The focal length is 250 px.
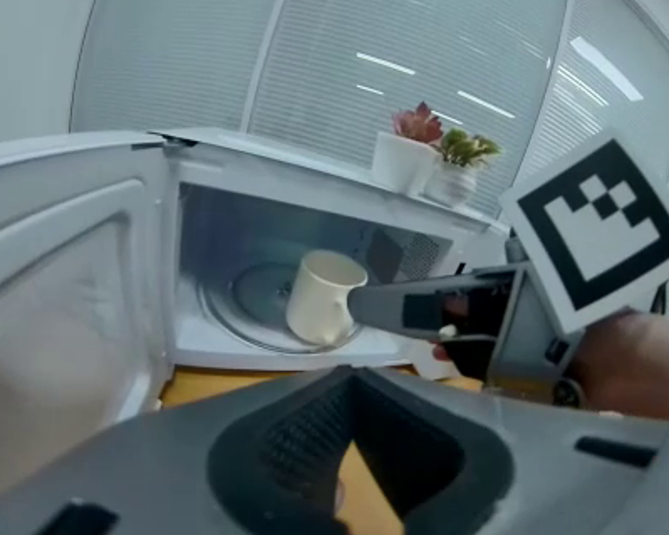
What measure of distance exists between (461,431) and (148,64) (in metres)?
1.377

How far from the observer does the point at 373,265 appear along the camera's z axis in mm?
445

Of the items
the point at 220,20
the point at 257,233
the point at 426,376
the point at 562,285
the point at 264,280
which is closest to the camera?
the point at 562,285

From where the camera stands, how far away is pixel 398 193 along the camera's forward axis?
219 millimetres

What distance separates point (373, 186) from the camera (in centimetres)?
21.1

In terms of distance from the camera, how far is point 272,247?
0.495 meters

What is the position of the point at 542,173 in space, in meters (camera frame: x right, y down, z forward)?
(0.086, -0.037, 0.080)

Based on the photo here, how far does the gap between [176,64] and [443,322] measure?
124.1 centimetres

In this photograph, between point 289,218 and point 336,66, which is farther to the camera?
point 336,66

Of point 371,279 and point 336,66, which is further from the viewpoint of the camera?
point 336,66

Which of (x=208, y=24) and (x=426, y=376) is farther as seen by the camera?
(x=208, y=24)

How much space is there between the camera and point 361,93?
0.778 m

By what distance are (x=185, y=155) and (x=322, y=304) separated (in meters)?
0.192

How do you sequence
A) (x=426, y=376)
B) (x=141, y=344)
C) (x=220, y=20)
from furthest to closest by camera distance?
(x=220, y=20)
(x=426, y=376)
(x=141, y=344)

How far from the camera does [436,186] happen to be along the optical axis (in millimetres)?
239

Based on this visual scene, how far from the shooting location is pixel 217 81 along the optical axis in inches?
30.47

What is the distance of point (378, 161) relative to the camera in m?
0.215

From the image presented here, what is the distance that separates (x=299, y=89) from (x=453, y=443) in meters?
1.020

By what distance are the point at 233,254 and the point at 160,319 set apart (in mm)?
246

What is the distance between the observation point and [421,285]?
0.453 ft

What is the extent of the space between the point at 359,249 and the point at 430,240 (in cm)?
20.5

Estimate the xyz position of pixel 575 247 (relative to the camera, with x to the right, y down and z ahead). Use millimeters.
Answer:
(89, -5, 70)

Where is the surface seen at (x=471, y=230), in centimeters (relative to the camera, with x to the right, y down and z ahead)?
(16.1, -4.1, 26.8)
